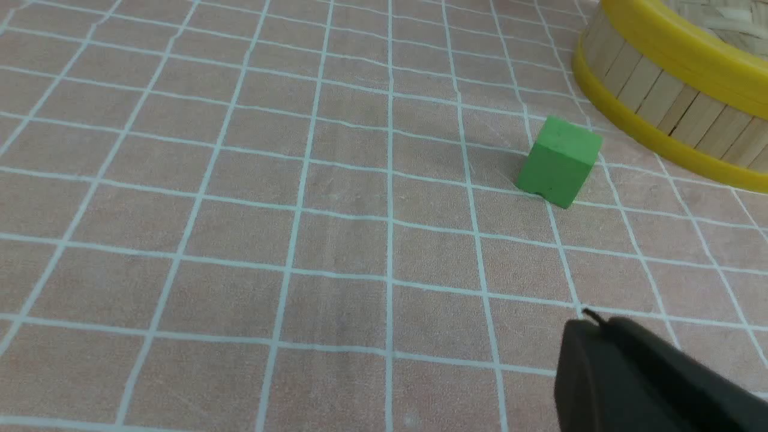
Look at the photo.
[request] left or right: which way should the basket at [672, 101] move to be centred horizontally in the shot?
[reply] left
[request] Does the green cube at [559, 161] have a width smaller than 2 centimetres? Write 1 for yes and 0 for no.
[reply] 0
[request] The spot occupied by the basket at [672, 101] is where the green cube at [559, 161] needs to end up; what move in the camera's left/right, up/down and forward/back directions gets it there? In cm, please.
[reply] right 9.4 centimetres, then up 4.7 centimetres, then forward 5.9 centimetres
